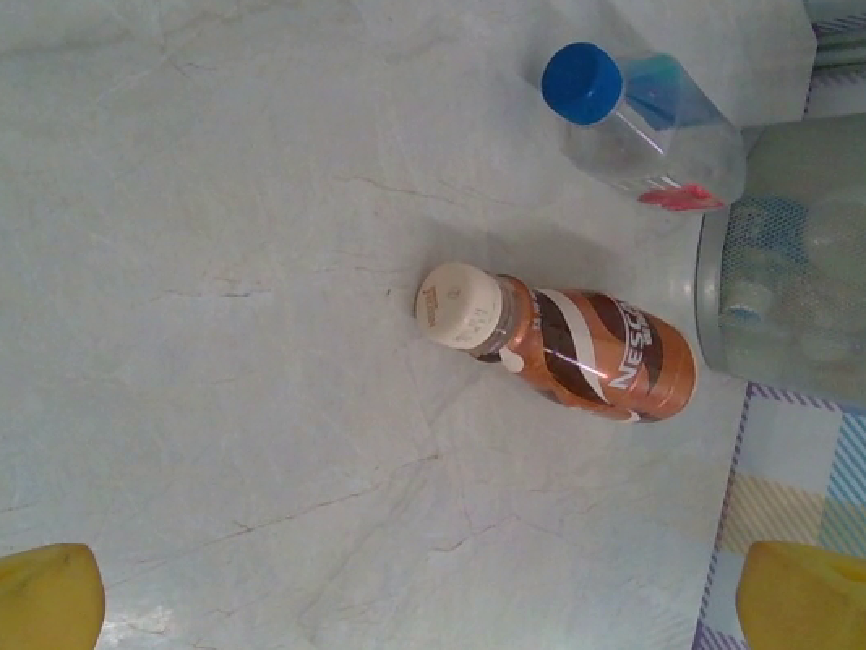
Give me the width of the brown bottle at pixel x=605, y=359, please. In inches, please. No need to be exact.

I'd put it at 2 in.

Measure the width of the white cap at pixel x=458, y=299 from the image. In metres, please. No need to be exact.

roughly 0.03 m

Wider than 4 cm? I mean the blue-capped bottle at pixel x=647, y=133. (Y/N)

Y

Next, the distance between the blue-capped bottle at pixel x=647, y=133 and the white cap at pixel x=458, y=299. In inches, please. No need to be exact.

Somewhere around 5 in.

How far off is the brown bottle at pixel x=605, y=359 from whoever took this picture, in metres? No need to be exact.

Approximately 0.28 m.

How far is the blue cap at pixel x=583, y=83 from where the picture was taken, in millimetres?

Depth: 265 mm.

